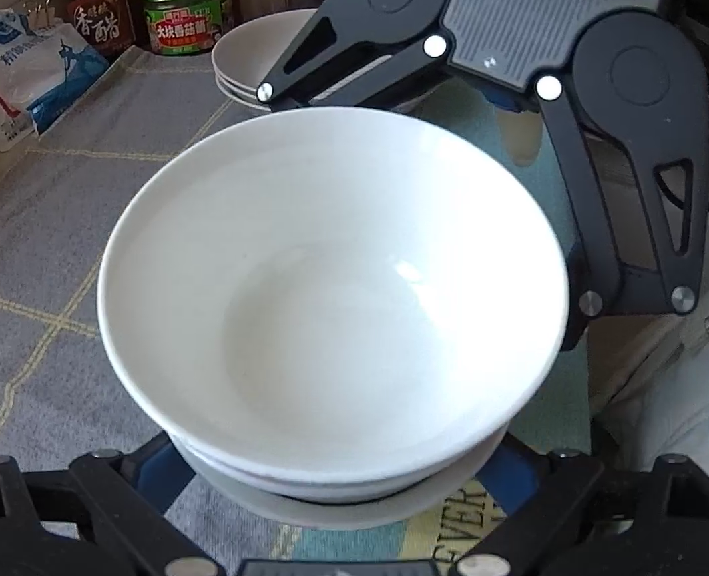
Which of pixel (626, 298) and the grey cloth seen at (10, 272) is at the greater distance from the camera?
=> The grey cloth seen at (10, 272).
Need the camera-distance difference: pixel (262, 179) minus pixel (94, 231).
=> Approximately -5.4 inches.
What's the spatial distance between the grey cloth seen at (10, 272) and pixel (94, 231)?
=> Approximately 2.5 inches.
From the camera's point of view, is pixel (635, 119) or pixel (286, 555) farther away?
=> Pixel (286, 555).
